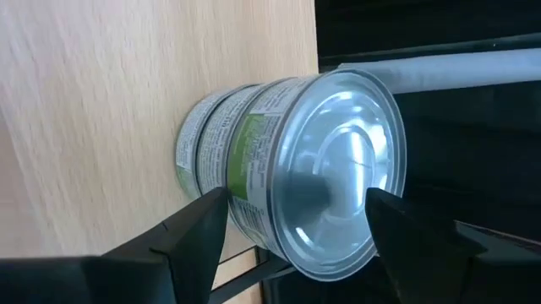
To center the plain-lidded tin at (318, 147) on the gripper's axis, what sideways and vertical motion is required, in cm?
Slide 0.7 cm to the right and 2.2 cm up.
What's the camera's distance to the plain-lidded tin at (318, 147), in cm?
Estimated at 10.2 cm.
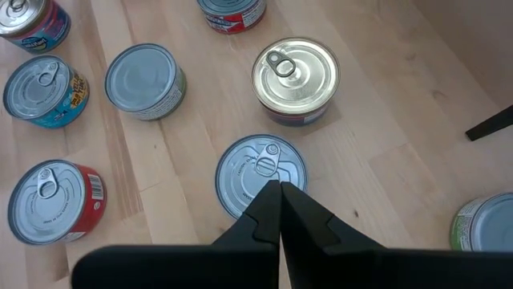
To center the top tin at (296, 76) on the gripper's axis, what sideways and vertical motion is required, in cm?
Slide 2.7 cm to the right and 3.1 cm up.
What's the camera's distance to the blue tin at (46, 88), in cm?
Estimated at 30.5 cm.
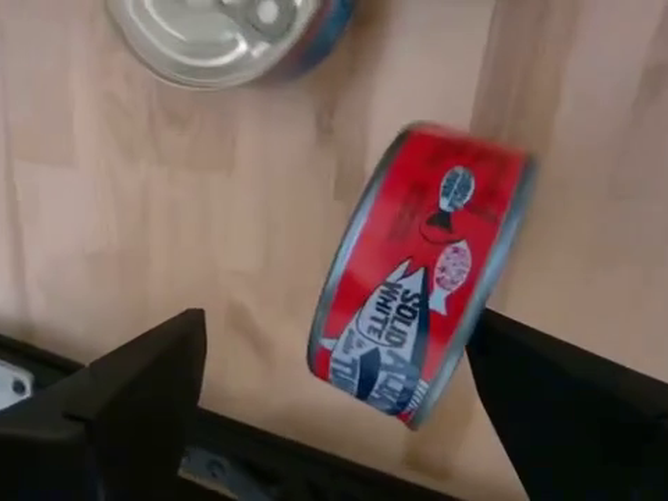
To center the red-sided tin at (419, 258) on the gripper's axis, what sideways and vertical motion is required, in cm?
Slide 1.8 cm to the right and 2.1 cm up.
What's the camera's distance to the red-sided tin at (419, 258), in cm?
Estimated at 9.8 cm.
